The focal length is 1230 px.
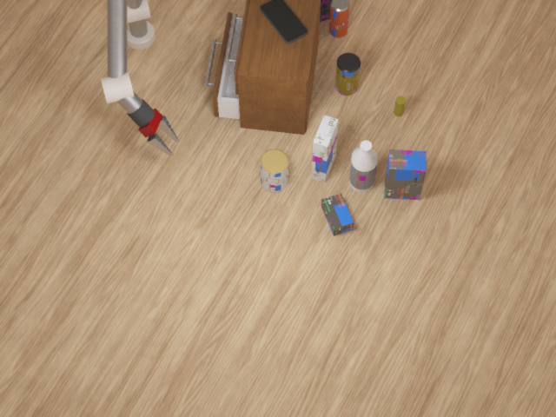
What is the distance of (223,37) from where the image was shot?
3362 mm

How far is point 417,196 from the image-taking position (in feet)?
10.672

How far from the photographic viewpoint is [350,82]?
3361 mm

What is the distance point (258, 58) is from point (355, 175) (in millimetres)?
398

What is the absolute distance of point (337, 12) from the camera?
3.401 metres

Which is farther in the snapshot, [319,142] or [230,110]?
[230,110]

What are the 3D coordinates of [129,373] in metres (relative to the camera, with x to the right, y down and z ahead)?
(-0.368, 0.411, 3.047)

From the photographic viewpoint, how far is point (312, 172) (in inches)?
128.77

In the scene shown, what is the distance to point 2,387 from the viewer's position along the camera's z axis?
3.031 meters

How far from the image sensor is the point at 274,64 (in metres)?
3.153

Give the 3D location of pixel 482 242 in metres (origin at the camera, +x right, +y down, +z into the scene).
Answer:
(0.536, 0.090, 3.211)

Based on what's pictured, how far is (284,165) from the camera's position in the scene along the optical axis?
3.193m

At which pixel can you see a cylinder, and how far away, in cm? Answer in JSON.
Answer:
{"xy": [400, 106], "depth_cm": 334.2}

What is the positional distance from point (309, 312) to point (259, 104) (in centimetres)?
57.2

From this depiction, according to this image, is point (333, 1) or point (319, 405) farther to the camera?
point (333, 1)

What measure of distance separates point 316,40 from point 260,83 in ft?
0.920

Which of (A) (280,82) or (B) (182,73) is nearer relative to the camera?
(A) (280,82)

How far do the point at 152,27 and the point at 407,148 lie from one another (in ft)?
2.643
